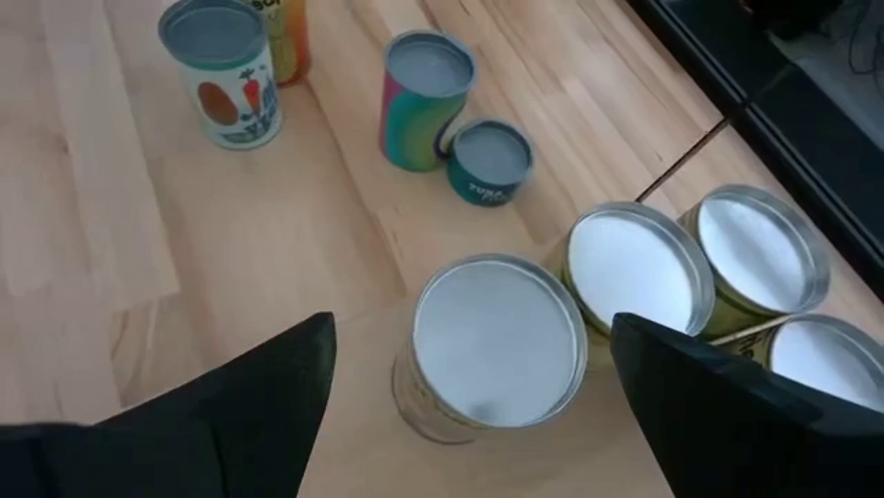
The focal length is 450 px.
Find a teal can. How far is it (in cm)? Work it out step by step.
Location: (492, 157)
Edges: (485, 205), (496, 121)
Size in pixels = sqrt((496 - 485)**2 + (205 - 121)**2) = 85 px
Real size ~ 7.0 cm
Distance = focal length * real size / size in pixels = 450 * 7.0 / 85 = 37.1 cm
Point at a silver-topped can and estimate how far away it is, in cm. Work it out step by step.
Location: (213, 33)
Edges: (187, 88), (268, 50)
Size in pixels = sqrt((268 - 187)**2 + (88 - 50)**2) = 89 px
Real size ~ 5.9 cm
Distance = focal length * real size / size in pixels = 450 * 5.9 / 89 = 29.8 cm
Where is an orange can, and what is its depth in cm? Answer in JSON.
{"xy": [283, 28], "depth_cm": 33.1}
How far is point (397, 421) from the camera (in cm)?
24.0
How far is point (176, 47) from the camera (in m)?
0.281
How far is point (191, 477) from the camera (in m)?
0.053
